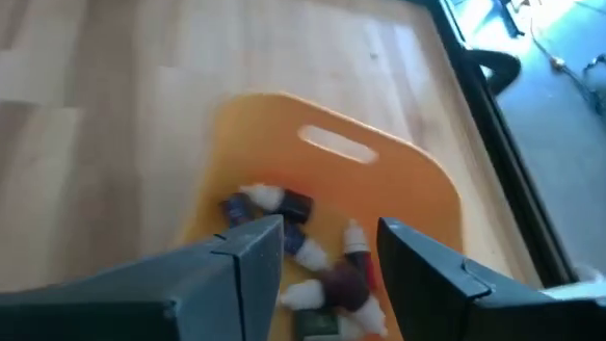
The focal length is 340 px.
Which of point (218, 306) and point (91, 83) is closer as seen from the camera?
point (218, 306)

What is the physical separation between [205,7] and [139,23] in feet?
0.206

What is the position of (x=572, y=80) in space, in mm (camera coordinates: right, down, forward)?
(1958, -654, 2448)

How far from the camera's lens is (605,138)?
2215 mm

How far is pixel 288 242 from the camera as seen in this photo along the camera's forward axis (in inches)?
8.37

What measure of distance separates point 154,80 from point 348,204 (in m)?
0.170

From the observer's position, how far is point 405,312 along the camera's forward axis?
8.5 centimetres

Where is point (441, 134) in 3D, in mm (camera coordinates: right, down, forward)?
(139, -36, 339)

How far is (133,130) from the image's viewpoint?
0.228 metres

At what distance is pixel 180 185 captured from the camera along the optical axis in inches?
8.69

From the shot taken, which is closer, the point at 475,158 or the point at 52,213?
the point at 52,213

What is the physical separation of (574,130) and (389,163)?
8.370 ft

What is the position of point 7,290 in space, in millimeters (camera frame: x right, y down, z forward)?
(-146, 59, 164)

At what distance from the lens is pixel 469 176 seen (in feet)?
1.060

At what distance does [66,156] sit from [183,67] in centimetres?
10.9

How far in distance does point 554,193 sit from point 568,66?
4.568ft

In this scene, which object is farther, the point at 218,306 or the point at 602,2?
the point at 602,2

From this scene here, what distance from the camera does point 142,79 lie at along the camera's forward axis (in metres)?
0.250

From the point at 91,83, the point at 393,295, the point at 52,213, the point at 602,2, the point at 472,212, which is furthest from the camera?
the point at 602,2

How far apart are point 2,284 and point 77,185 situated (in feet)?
0.197

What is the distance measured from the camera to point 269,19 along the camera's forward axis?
0.332 m

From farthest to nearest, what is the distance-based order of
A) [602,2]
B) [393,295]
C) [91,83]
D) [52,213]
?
[602,2], [91,83], [52,213], [393,295]

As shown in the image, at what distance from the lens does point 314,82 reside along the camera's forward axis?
312mm
